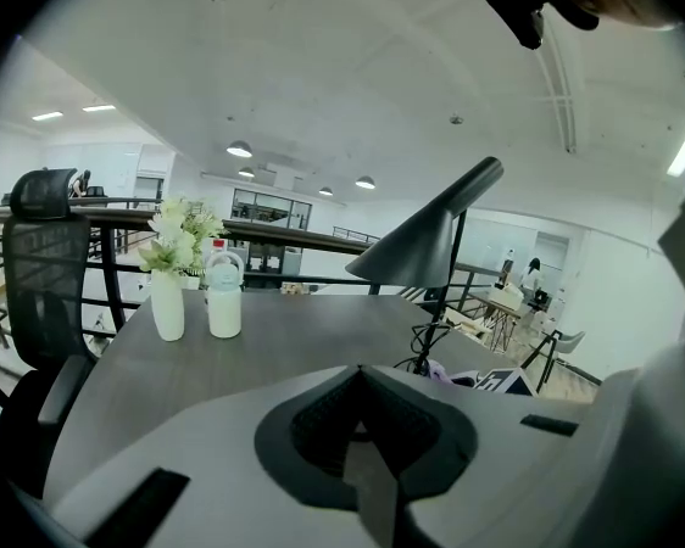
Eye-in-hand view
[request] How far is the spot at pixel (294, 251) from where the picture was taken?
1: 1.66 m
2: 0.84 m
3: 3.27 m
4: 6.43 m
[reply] 4
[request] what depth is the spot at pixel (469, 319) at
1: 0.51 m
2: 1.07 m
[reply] 2
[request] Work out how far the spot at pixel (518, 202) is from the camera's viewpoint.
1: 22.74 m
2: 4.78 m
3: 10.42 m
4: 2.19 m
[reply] 4
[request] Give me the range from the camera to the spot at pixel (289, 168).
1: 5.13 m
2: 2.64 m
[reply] 1
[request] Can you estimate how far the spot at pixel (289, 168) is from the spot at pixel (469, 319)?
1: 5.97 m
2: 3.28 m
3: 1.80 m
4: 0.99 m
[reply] 1
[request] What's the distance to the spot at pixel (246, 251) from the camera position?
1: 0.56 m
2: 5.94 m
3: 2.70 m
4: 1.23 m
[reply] 2
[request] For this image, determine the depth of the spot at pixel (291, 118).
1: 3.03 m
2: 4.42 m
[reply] 1
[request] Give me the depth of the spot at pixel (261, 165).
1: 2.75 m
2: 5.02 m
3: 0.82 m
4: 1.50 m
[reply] 2
